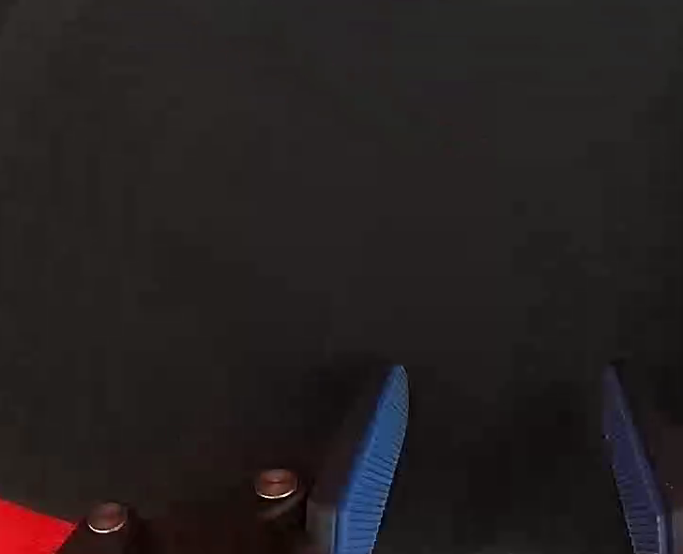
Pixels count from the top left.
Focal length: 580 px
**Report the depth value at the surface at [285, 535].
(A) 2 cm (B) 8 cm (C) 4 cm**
B

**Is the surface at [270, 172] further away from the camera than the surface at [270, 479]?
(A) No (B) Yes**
B

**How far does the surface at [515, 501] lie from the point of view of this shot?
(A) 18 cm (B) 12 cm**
B

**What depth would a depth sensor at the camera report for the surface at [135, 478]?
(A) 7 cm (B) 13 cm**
B

